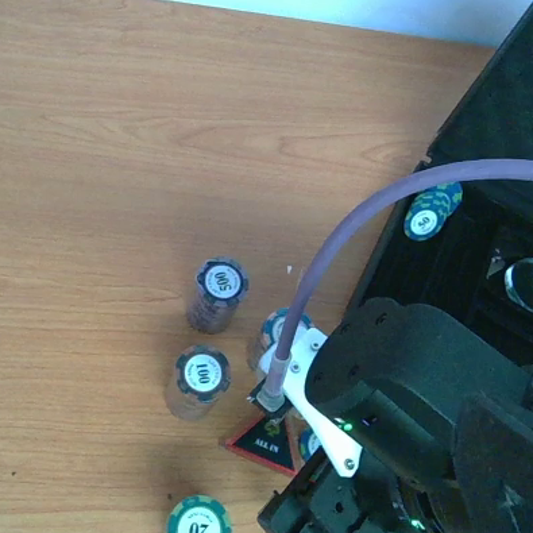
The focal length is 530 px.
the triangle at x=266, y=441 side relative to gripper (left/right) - Right.
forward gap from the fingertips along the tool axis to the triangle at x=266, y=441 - 9.2 in.
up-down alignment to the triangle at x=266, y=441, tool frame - Down by 9.8 in.
